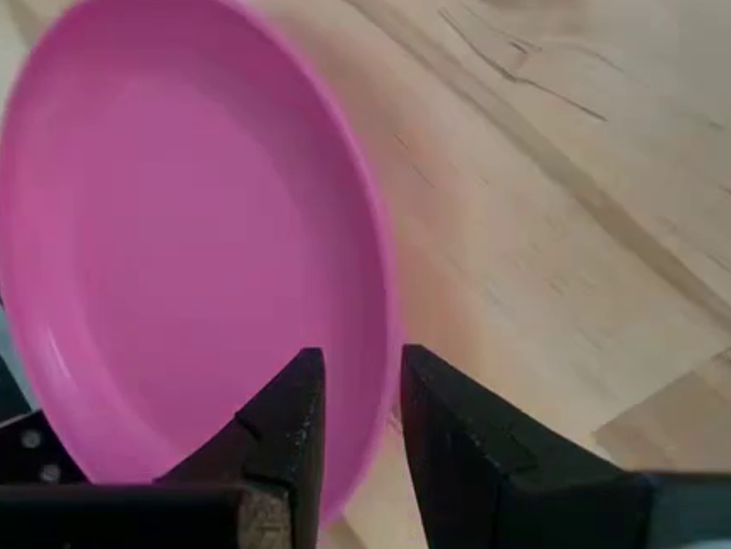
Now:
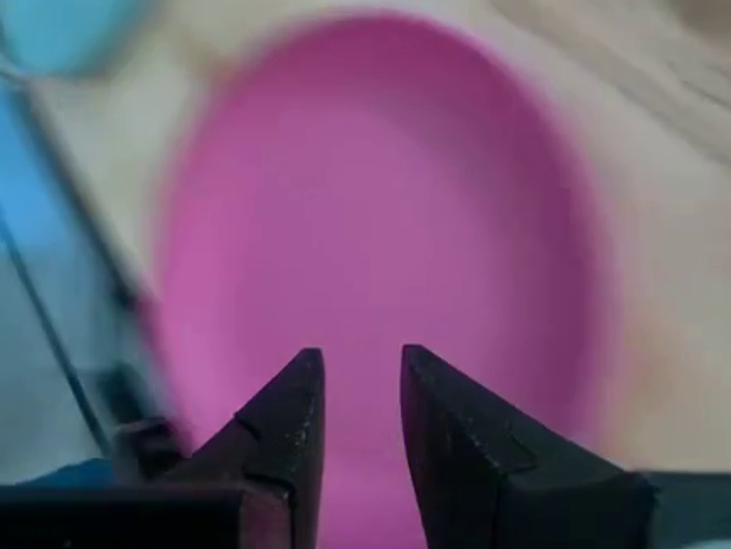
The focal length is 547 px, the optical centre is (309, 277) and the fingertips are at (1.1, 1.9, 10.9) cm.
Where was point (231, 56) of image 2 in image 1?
[51, 19]
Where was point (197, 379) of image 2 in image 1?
[59, 377]
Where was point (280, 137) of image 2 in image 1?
[101, 113]
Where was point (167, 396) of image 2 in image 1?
[33, 395]
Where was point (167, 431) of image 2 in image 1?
[35, 432]
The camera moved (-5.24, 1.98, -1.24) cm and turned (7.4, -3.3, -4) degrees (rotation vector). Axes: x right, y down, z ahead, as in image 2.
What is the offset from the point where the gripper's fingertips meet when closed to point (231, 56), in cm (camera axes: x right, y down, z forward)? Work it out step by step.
Same point in image 1: (51, 19)
Lens distortion: small
With the camera's turn undone = (51, 19) rotated by (-7.4, 3.3, 4) degrees = (115, 91)
Parallax in x = 115 - 231 = -116 px
Pixels from centre = 115 - 309 = -194 px
Depth = (focal length * move right - pixels from centre * move ahead) / parallax = (547 * (-5.24) - (-194) * (-1.24)) / (-116) = (-2866.28 - 240.56) / (-116) = -3106.84 / (-116) = 26.8 cm
Right of the camera = (x - centre x) * depth / focal length = (231 - 309) * 26.8 / 547 = -3.8 cm
Down from the camera = (y - centre y) * depth / focal length = (56 - 277) * 26.8 / 547 = -10.8 cm
From the fingertips = (right, down, depth) - fingertips = (-3.8, -10.8, 26.8) - (1.1, 1.9, 10.9) = (-4.9, -12.7, 15.9) cm
Between the fingers? no
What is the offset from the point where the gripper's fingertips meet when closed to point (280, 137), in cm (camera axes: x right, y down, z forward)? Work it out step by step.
Same point in image 1: (101, 113)
Lens distortion: small
With the camera's turn undone = (101, 113) rotated by (-7.4, 3.3, 4) degrees = (151, 178)
Parallax in x = 151 - 280 = -129 px
Pixels from centre = 151 - 309 = -158 px
Depth = (focal length * move right - pixels from centre * move ahead) / parallax = (547 * (-5.24) - (-158) * (-1.24)) / (-129) = (-2866.28 - 195.92) / (-129) = -3062.2 / (-129) = 23.7 cm
Right of the camera = (x - centre x) * depth / focal length = (280 - 309) * 23.7 / 547 = -1.3 cm
Down from the camera = (y - centre y) * depth / focal length = (137 - 277) * 23.7 / 547 = -6.1 cm
From the fingertips = (right, down, depth) - fingertips = (-1.3, -6.1, 23.7) - (1.1, 1.9, 10.9) = (-2.4, -8.0, 12.8) cm
Between the fingers? no
